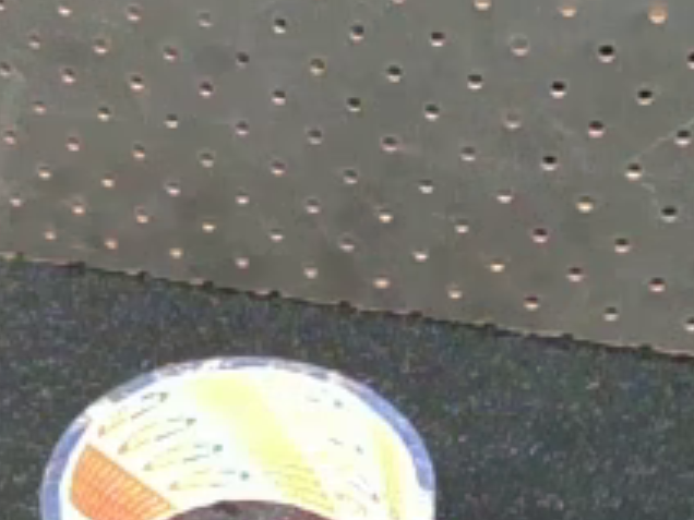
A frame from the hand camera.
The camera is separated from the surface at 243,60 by 14.3 inches.
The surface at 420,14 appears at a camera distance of 13.5 inches.
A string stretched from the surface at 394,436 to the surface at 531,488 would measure 3.0 inches.
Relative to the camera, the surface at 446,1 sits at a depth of 13.4 inches.
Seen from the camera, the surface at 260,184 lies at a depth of 15.1 inches.
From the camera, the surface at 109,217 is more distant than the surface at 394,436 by 5.3 inches.
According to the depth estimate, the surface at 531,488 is 13.0 inches from the camera.
